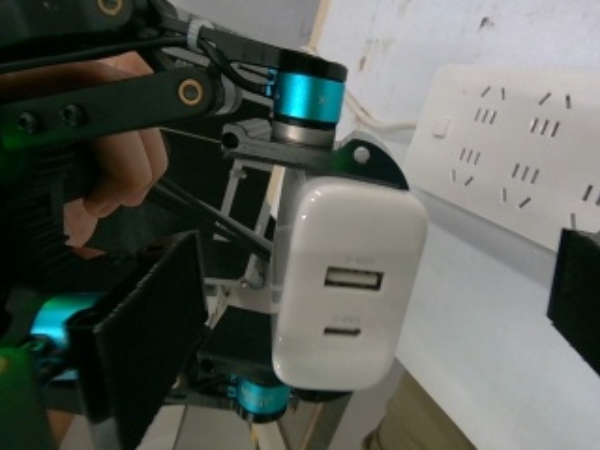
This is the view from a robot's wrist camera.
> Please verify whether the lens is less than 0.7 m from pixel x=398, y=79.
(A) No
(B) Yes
(B)
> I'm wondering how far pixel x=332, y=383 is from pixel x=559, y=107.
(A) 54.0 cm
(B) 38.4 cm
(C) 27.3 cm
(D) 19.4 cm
(D)
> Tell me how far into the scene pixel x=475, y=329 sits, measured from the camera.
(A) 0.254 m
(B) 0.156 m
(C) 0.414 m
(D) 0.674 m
(A)
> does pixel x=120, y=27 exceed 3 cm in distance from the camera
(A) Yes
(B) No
(A)
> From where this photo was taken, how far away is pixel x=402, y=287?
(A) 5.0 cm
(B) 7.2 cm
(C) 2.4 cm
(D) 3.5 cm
(B)
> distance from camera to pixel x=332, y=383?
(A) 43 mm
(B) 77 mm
(B)
